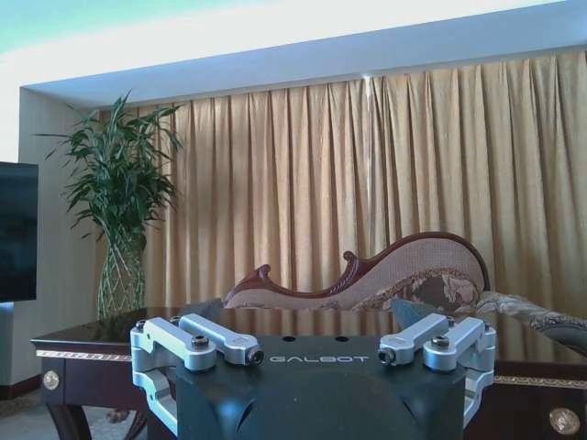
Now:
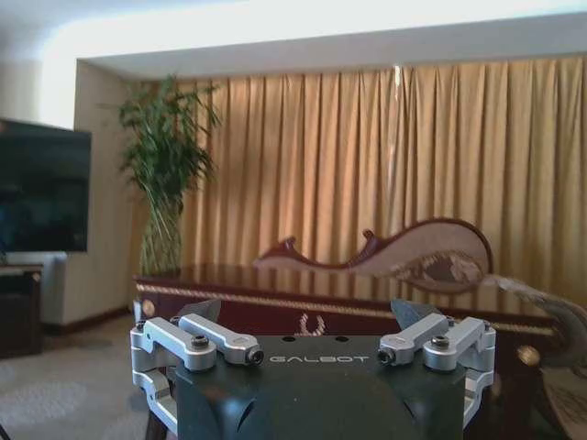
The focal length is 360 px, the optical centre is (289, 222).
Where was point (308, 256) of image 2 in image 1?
[288, 284]
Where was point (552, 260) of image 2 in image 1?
[551, 270]
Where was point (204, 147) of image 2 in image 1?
[167, 174]
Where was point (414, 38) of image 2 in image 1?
[380, 42]
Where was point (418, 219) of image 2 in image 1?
[403, 236]
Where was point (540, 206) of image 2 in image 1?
[531, 212]
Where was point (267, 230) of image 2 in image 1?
[242, 259]
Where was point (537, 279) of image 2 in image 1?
[537, 292]
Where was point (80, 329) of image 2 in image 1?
[33, 388]
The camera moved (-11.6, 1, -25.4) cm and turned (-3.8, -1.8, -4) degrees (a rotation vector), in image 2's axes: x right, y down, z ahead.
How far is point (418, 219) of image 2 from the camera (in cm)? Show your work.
Same point in image 1: (403, 236)
Lens distortion: small
Without the rotation = (403, 236) rotated by (3.8, 1.8, 4) degrees = (415, 221)
Parallax in x = 415 − 418 = -3 px, too small to triangulate
Depth ≈ 298.8 cm
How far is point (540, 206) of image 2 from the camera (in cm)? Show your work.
Same point in image 1: (531, 212)
Lens distortion: small
Without the rotation = (531, 212) rotated by (3.8, 1.8, 4) degrees = (549, 205)
Parallax in x = 549 − 540 = 9 px, too small to triangulate
Depth ≈ 278.4 cm
